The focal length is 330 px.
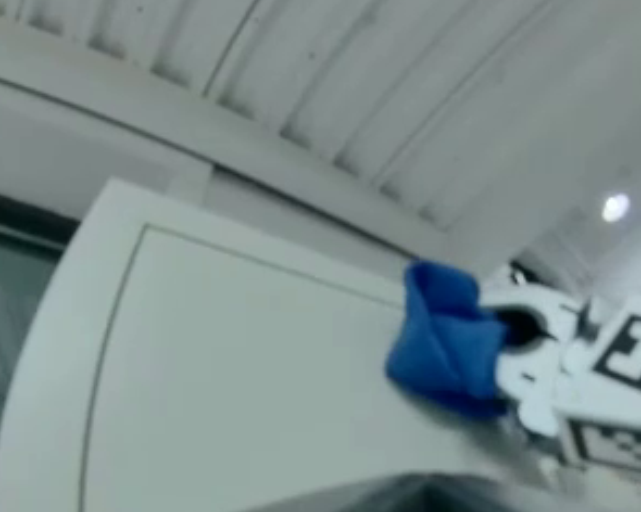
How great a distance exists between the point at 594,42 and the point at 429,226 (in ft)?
3.694

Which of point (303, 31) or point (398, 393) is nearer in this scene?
point (398, 393)

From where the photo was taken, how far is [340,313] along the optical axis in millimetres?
218

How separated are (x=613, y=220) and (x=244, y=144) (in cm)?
657.0

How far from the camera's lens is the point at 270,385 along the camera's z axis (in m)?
0.154

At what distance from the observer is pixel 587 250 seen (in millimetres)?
4977

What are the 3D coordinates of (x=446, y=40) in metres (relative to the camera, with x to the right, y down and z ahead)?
(0.394, -0.791, 1.035)

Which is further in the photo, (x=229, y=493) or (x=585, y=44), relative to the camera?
(x=585, y=44)

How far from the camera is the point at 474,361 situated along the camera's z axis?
189mm

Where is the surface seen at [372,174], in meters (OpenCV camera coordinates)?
(0.211, -0.351, 1.401)

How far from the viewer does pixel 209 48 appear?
1.038 meters

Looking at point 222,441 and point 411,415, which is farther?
point 411,415

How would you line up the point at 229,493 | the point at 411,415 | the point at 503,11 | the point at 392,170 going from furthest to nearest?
1. the point at 392,170
2. the point at 503,11
3. the point at 411,415
4. the point at 229,493

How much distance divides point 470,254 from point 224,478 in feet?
5.030

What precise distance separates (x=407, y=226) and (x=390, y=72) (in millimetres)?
635

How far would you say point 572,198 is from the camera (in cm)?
112.9

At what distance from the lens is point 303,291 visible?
0.215 metres

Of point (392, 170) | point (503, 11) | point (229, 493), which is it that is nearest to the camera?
point (229, 493)

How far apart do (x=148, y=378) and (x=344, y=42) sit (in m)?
1.208

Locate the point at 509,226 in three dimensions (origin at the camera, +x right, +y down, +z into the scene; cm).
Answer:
(82.4, -15.6, 130.3)

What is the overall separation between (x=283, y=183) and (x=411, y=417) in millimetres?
1095

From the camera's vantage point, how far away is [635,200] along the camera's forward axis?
13.831 feet

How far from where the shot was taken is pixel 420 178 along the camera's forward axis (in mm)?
1423
